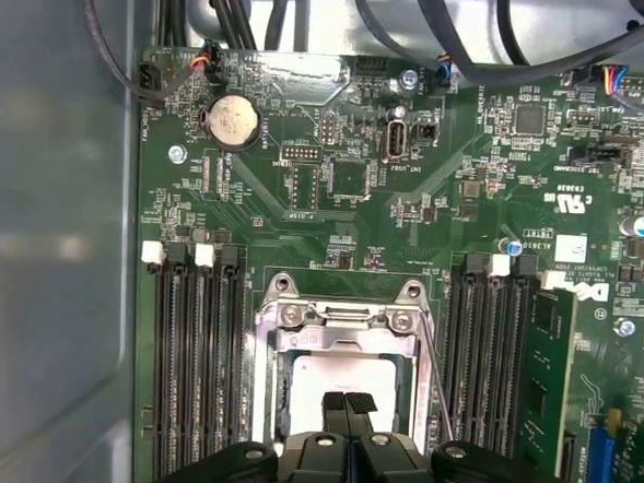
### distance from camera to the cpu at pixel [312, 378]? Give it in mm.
Maybe 181 millimetres.

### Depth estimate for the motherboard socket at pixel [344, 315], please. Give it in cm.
Estimated at 18.2 centimetres.

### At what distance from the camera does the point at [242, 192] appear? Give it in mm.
The camera is 184 millimetres from the point at [242, 192].

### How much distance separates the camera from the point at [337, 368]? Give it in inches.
About 7.1 inches from the camera.

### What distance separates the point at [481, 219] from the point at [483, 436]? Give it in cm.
It comes to 9.6 centimetres.

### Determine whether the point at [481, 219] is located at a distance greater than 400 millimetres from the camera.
no

